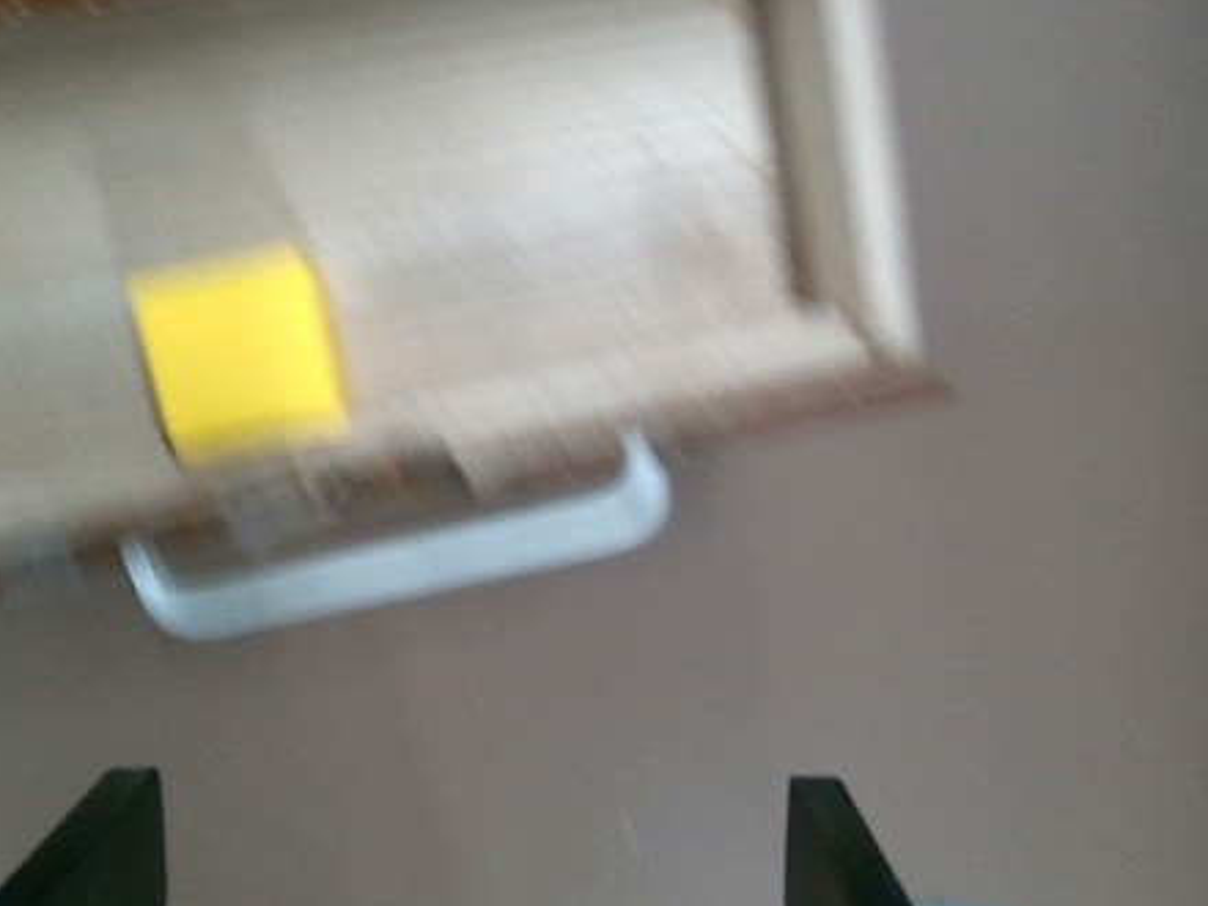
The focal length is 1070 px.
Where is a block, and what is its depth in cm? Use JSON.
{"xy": [240, 347], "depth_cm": 31.2}
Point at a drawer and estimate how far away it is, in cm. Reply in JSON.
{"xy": [498, 166], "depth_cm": 35.1}
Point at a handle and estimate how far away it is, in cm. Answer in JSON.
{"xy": [415, 555], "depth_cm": 33.5}
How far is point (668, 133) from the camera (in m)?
0.357
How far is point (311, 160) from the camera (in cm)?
34.4
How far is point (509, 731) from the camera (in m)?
0.501
